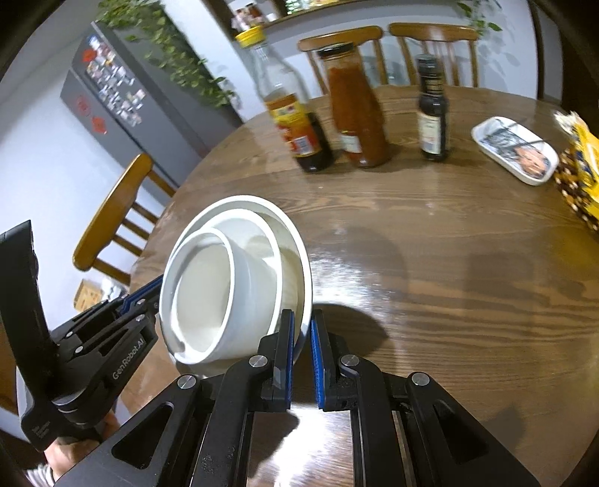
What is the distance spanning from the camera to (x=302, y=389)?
7.90 inches

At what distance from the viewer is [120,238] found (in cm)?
59.2

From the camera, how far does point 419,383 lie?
0.06 meters

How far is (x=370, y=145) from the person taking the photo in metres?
0.27

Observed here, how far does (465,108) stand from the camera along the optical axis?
30.4 centimetres

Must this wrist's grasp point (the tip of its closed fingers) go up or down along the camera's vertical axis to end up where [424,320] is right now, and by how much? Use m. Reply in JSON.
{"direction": "down", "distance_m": 0.025}

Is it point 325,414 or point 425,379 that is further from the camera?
point 325,414

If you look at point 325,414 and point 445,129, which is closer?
point 325,414

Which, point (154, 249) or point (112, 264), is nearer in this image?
point (154, 249)

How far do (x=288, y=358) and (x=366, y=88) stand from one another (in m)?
0.29

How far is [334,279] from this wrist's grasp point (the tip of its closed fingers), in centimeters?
12.7

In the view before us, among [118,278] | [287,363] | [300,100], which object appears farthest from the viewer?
[118,278]

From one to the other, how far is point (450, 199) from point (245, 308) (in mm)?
269

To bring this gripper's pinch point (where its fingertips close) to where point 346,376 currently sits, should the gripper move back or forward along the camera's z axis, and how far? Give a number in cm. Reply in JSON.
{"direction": "back", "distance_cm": 5.5}

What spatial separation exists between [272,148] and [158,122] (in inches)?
38.31

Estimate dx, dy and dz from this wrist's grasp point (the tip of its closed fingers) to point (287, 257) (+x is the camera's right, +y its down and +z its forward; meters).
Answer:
(-0.007, -0.036, 0.003)

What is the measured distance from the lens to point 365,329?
0.686 ft

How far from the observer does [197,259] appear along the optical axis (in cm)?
15.5

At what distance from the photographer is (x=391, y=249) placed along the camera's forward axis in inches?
9.43

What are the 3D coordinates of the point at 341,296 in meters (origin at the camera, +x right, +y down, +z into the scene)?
(0.046, 0.043, 0.236)

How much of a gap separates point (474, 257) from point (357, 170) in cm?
20.9

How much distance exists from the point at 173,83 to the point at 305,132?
1.15 metres

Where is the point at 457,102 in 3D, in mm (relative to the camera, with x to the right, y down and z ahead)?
(344, -332, 322)

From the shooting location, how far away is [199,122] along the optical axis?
108.0cm

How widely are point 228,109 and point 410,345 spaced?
158.0 cm

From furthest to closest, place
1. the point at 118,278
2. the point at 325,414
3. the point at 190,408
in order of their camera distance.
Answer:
the point at 118,278
the point at 325,414
the point at 190,408

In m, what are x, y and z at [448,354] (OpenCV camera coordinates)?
(0.138, 0.089, 0.163)
